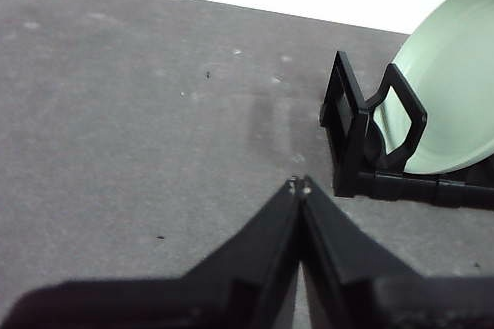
* **rack (x, y):** <392, 160>
* **green plate position in the image:** <482, 69>
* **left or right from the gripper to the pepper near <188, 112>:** Not in view
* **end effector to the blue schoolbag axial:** Can't see any blue schoolbag
